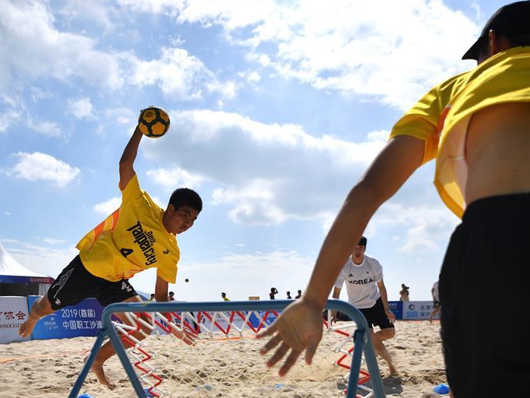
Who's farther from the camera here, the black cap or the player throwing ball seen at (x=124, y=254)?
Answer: player throwing ball
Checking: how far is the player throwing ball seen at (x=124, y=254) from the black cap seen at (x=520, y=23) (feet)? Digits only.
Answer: 8.4
